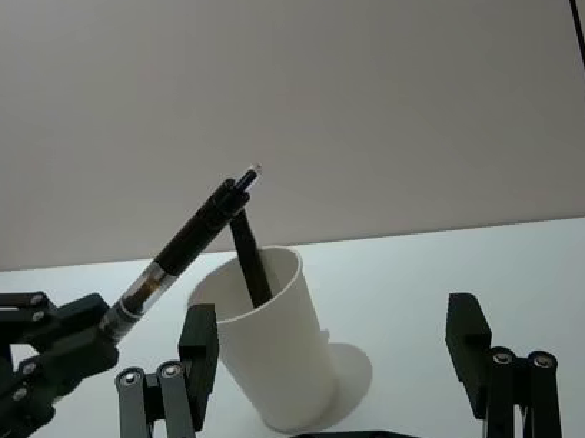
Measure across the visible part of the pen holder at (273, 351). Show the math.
Physical span ~ 13.1 cm
Edge pixels: (232, 259), (321, 414)
Span in the image = sqrt((321 - 232)**2 + (414 - 259)**2) = 179 px
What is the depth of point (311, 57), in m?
0.558
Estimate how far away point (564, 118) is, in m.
0.484
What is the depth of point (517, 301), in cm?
45.0
